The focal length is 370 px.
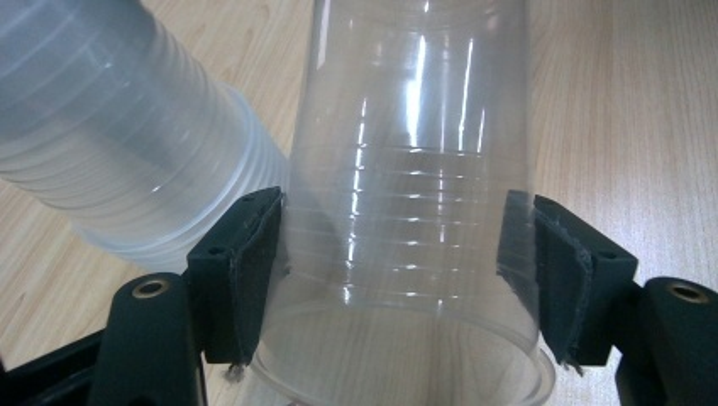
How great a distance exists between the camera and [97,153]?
9.1cm

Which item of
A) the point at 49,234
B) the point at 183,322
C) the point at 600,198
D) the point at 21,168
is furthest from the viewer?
the point at 49,234

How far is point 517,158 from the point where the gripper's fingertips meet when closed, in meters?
0.11

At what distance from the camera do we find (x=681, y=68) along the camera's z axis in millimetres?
198

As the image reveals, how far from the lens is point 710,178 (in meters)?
0.17

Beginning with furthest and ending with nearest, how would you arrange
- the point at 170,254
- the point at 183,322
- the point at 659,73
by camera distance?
the point at 659,73, the point at 170,254, the point at 183,322

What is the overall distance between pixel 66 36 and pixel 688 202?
23.0 cm

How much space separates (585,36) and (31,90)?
0.27m

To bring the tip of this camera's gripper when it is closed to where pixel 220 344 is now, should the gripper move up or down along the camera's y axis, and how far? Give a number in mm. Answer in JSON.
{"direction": "down", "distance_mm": 21}

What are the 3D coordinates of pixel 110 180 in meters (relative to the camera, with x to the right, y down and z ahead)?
(-0.066, -0.006, 0.097)

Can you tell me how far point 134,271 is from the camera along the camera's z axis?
0.22 metres

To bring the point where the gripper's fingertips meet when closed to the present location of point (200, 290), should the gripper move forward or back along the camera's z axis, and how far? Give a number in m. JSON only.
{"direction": "back", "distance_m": 0.043}

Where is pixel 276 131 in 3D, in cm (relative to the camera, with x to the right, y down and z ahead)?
(-5.6, -4.9, 25.1)

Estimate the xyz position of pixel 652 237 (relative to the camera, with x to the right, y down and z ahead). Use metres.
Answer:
(0.130, 0.015, 0.161)

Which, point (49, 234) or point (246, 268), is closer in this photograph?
point (246, 268)

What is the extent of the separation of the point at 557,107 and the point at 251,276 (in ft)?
0.65

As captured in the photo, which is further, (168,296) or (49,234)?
(49,234)

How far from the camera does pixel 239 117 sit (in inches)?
4.92

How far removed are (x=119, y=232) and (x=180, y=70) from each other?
0.05 m

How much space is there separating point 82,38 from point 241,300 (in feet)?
0.22

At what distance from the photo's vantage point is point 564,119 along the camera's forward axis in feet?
0.66

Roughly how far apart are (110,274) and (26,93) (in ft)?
0.61

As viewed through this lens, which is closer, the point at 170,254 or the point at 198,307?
the point at 198,307

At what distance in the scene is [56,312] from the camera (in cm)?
22.3

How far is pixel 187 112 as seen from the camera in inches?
4.08

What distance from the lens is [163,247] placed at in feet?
0.38

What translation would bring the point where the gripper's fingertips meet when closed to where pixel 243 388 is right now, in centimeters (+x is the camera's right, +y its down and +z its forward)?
(-6.5, 8.1, 6.1)
